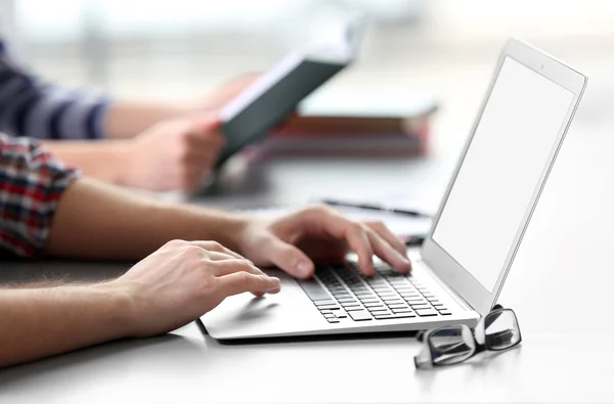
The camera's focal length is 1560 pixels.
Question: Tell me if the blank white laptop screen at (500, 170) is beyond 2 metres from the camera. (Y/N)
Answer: N.

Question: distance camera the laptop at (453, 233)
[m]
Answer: 1.40 metres.

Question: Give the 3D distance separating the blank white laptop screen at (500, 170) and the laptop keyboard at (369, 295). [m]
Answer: 0.15 metres.

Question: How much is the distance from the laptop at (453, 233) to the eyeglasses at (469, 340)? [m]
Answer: 0.20 metres.

